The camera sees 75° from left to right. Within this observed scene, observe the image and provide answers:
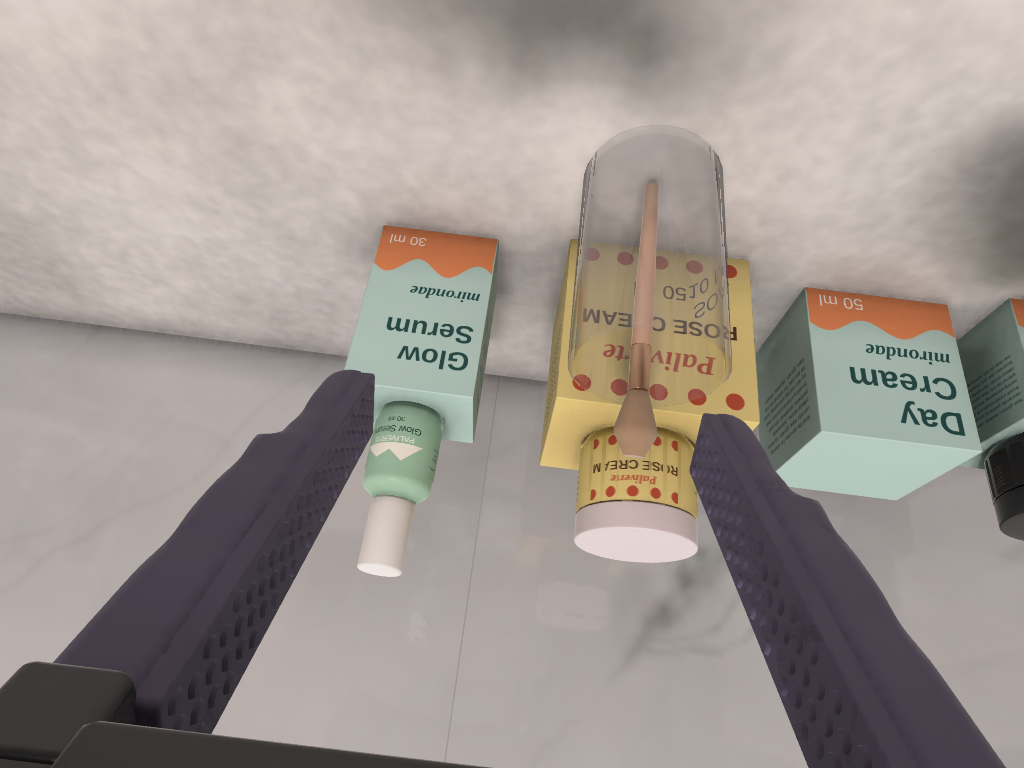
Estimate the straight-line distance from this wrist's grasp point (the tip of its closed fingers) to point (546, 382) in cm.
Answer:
46.0

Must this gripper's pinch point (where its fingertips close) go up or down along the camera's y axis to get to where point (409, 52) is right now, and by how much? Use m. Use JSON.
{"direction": "up", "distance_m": 0.178}

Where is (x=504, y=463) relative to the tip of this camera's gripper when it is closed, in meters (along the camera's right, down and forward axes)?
(-0.012, 0.060, 0.419)

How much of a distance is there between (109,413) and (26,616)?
6.77 inches

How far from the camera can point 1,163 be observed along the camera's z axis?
446mm

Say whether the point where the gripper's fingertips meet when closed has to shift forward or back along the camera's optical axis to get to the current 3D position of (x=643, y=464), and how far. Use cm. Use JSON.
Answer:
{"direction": "forward", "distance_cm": 22.4}

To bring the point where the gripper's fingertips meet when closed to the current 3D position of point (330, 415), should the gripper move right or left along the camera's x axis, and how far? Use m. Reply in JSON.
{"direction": "left", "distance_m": 0.044}

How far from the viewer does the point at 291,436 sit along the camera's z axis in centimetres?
12.8

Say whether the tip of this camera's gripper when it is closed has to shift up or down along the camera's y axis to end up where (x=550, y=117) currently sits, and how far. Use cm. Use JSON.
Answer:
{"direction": "up", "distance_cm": 15.5}

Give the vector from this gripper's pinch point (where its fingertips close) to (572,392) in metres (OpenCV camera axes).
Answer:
(0.030, -0.005, 0.223)

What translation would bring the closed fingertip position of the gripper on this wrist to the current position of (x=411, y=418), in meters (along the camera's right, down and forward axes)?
(-0.067, 0.011, 0.236)

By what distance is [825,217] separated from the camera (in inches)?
15.91

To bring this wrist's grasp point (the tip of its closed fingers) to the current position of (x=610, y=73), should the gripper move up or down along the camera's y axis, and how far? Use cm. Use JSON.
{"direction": "up", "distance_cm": 16.6}

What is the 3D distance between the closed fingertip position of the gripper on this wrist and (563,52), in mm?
237

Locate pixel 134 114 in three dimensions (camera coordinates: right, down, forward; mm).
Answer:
(-223, -160, 395)

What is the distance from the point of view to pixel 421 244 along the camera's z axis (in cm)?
44.9

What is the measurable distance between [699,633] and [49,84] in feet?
1.879

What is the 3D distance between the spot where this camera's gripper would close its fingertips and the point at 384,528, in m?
0.237

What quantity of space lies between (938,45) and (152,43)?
38.7 centimetres

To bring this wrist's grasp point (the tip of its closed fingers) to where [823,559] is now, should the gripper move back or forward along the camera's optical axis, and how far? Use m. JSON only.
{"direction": "back", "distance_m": 0.058}
